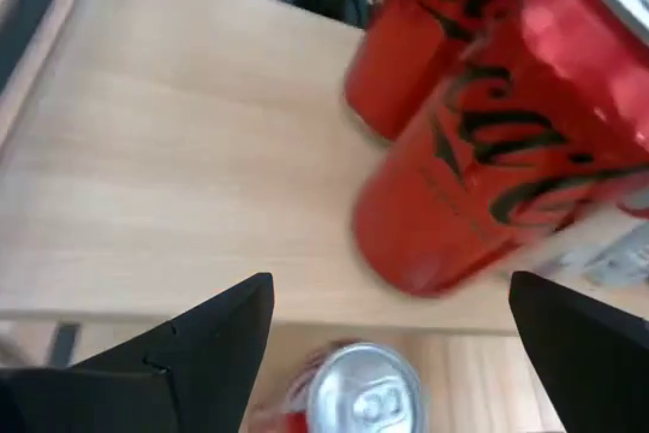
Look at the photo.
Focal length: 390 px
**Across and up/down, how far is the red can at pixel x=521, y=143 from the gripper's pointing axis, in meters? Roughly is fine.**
0.03m right, then 0.04m up

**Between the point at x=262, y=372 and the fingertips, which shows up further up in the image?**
the fingertips

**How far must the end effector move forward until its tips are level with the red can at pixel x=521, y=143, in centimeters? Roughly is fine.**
1cm

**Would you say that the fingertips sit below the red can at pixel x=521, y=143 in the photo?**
yes

